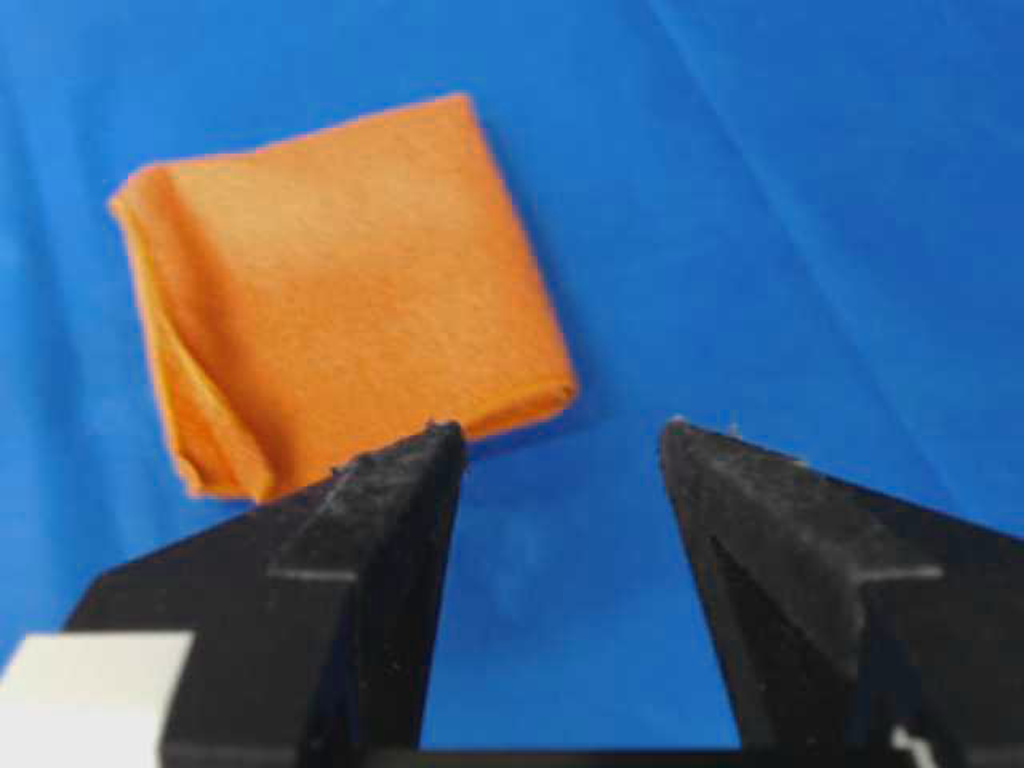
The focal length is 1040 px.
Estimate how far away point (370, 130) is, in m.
0.397
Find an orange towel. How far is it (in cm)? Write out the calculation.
Location: (340, 287)
Edges: (147, 350), (527, 240)
Size in pixels = sqrt((527 - 147)**2 + (350 - 240)**2) = 396 px
Physical size ~ 13.7 cm
Depth = focal length * physical size / size in pixels = 1040 * 13.7 / 396 = 36.0 cm
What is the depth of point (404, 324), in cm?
36.1
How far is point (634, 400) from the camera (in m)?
0.367
